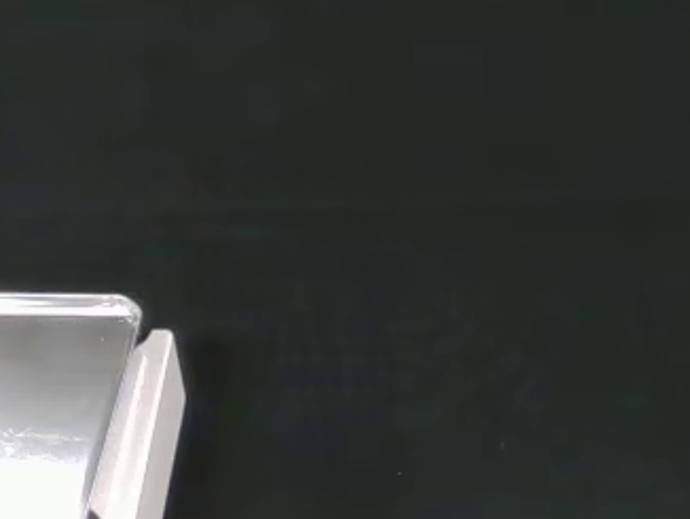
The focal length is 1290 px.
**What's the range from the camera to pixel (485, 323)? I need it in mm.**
720 mm.

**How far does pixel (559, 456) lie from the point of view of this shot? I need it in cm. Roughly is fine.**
64 cm.

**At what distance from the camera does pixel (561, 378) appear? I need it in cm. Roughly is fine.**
69 cm.

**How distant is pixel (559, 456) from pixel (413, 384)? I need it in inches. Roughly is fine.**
3 in.

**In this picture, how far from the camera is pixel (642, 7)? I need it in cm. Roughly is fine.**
98 cm.

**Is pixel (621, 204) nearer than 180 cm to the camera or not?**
Yes.

